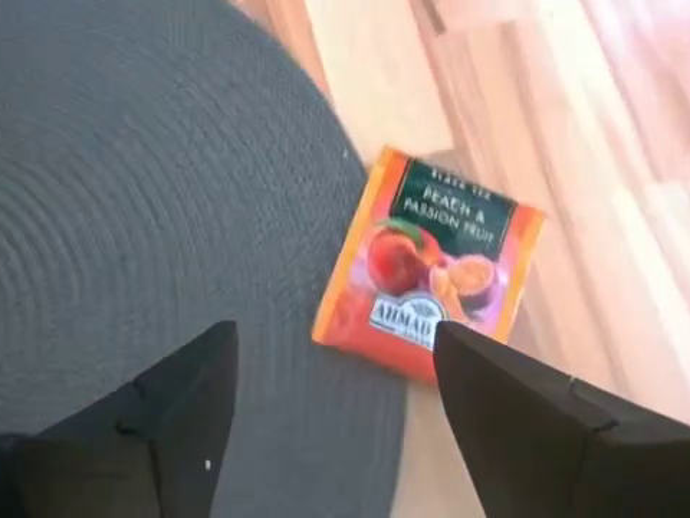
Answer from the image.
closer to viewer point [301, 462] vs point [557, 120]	Point [301, 462]
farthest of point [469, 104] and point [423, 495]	Point [469, 104]
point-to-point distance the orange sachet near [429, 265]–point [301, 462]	0.079 metres
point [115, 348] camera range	0.152 metres
